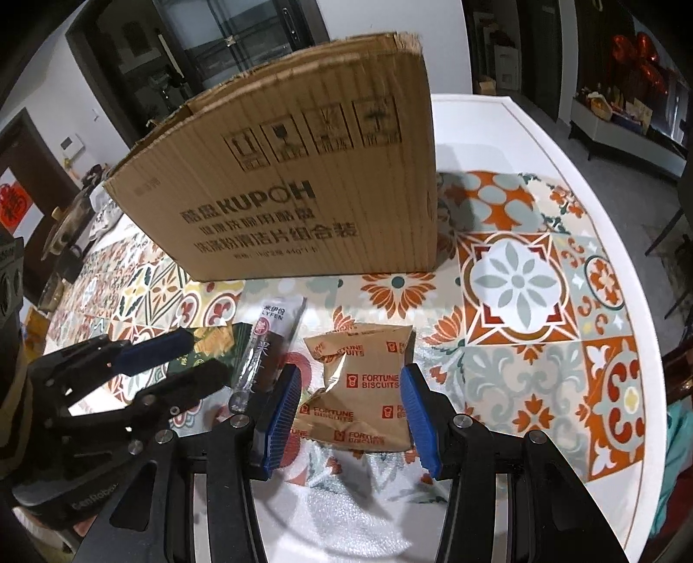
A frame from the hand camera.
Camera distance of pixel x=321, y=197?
13.5 cm

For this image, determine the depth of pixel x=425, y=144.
10.0 cm

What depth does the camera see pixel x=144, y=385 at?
20.5 cm

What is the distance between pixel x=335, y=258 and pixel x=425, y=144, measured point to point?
10.4 cm

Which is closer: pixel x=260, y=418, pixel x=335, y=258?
pixel x=260, y=418

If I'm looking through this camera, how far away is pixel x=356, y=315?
18.8 cm

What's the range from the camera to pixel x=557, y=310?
14.9 cm

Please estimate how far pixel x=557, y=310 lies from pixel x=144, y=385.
37.5 cm

